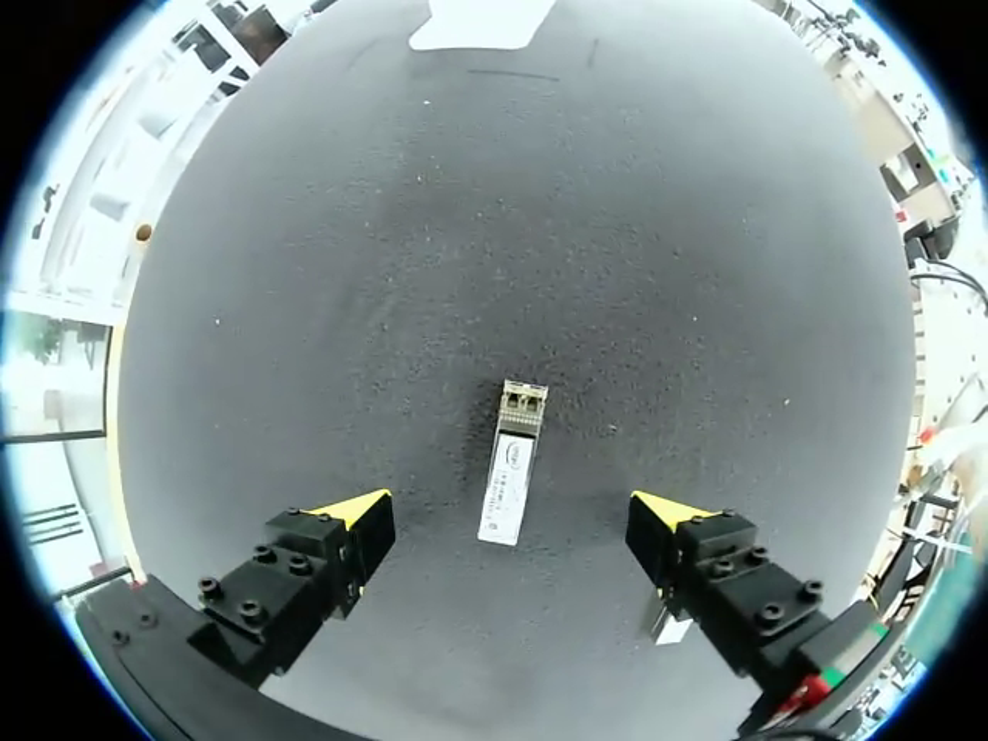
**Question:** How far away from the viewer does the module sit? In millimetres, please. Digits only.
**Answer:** 106

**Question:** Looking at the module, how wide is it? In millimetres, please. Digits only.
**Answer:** 14

